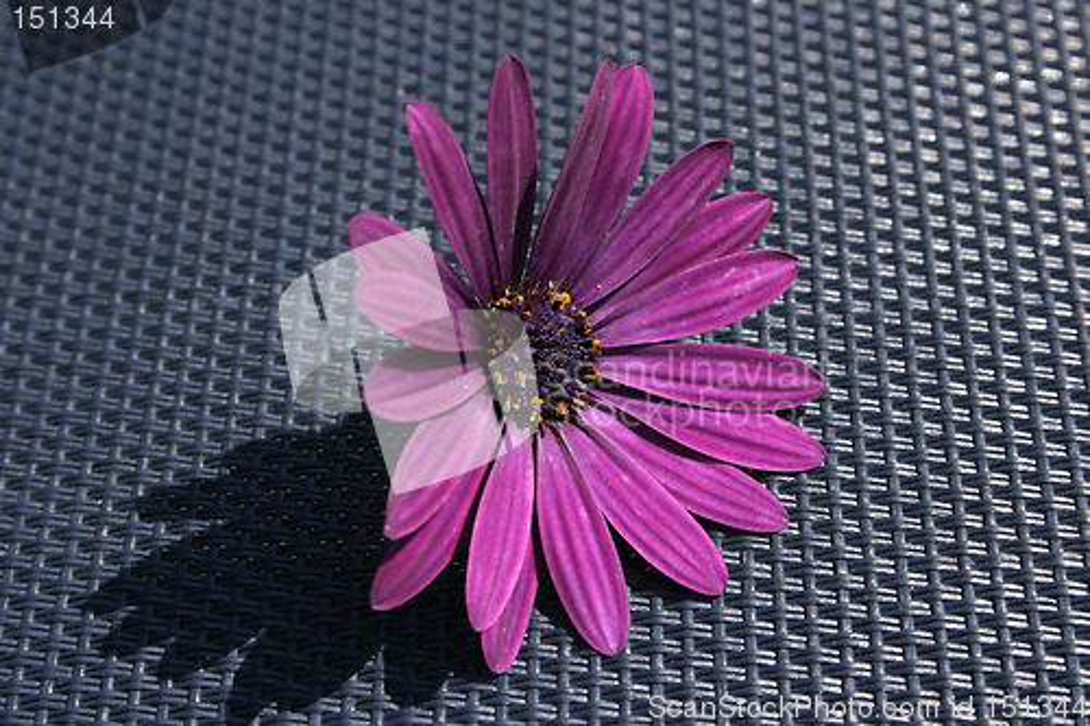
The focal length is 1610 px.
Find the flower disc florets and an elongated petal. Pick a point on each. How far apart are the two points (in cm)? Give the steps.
Flower disc florets: at (546, 352), depth ≈ 16.5 cm
Elongated petal: at (580, 550), depth ≈ 15.8 cm
Gap in the image plane ≈ 2.0 cm
Depth gap = 16.5 − 15.8 = 0.7 cm
Total distance = √(gap in the image plane² + depth gap²) = √(2.0² + 0.7²) = 2.1 cm
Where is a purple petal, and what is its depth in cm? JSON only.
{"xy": [511, 166], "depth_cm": 15.6}
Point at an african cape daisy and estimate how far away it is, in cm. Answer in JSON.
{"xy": [580, 367], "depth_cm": 16.7}
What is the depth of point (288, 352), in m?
0.180
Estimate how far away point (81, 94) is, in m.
0.195
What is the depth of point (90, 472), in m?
0.174
